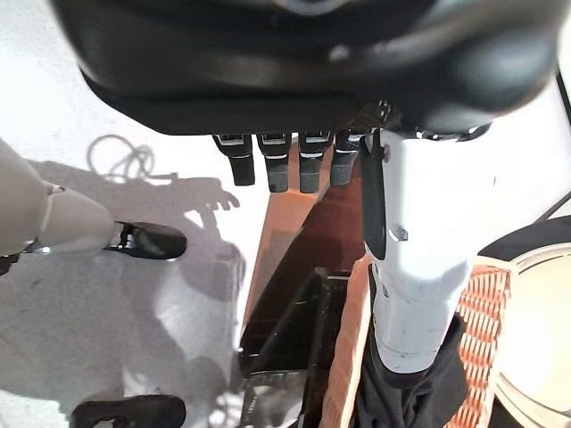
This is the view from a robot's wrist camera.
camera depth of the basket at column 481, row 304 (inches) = 14.8
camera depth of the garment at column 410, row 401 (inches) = 10.5
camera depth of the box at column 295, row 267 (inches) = 17.7
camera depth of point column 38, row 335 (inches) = 17.4
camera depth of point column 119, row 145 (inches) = 20.1
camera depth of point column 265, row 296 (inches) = 19.0
